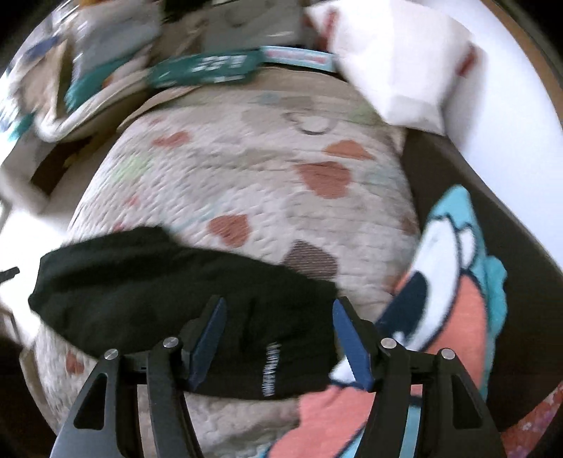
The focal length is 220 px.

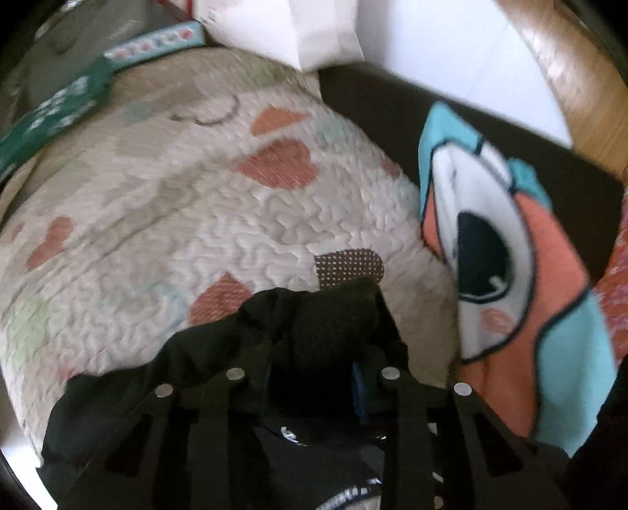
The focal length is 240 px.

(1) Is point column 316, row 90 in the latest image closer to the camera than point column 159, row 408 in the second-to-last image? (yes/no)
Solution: No.
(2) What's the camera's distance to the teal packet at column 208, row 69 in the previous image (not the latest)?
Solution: 40.8 cm.
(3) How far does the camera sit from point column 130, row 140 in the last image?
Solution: 25.4 cm.
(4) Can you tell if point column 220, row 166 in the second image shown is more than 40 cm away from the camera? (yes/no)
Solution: No.
